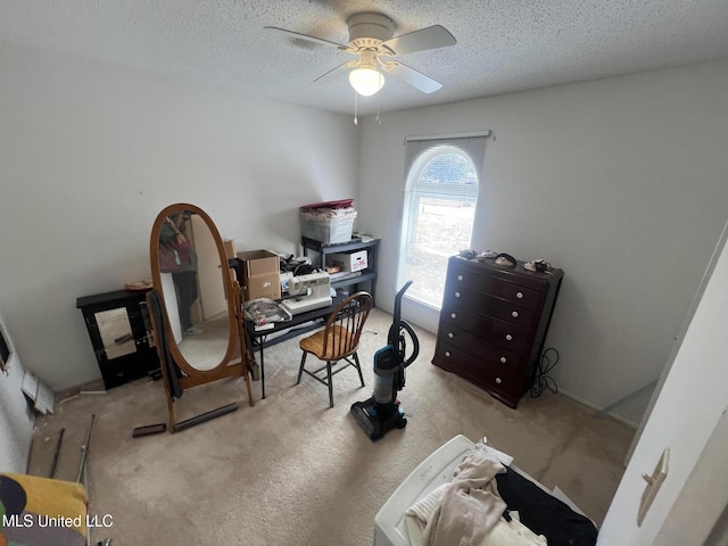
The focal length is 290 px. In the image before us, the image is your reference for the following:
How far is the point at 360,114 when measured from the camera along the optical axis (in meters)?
3.13

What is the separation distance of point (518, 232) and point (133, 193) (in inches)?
116

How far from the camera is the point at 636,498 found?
0.67 meters

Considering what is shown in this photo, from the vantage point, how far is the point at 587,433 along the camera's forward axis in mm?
1938

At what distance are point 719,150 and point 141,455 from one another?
11.9ft

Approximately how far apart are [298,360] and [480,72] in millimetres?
2572

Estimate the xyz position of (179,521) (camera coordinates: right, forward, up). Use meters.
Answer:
(-0.88, 1.38, -1.19)

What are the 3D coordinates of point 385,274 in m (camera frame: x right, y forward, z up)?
(0.26, 3.49, -0.02)

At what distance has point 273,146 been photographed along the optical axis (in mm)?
2689

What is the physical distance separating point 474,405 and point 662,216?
1.69m

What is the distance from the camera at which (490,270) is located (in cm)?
210

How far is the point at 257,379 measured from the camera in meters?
2.35

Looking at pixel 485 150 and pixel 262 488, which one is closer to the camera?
pixel 262 488

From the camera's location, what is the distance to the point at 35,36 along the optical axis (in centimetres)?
152

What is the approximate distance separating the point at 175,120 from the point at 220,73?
521 mm

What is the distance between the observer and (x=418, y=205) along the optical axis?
302cm

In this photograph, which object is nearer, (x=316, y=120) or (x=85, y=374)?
(x=85, y=374)

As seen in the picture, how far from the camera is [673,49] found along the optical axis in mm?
1377

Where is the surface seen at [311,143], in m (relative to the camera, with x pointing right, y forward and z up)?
(-0.54, 2.93, 1.32)

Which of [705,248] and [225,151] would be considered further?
[225,151]

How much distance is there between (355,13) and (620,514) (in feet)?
6.31

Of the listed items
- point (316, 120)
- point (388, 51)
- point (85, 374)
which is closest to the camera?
point (388, 51)

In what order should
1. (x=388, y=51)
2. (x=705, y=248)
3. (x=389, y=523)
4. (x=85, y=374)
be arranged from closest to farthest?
(x=389, y=523), (x=388, y=51), (x=705, y=248), (x=85, y=374)
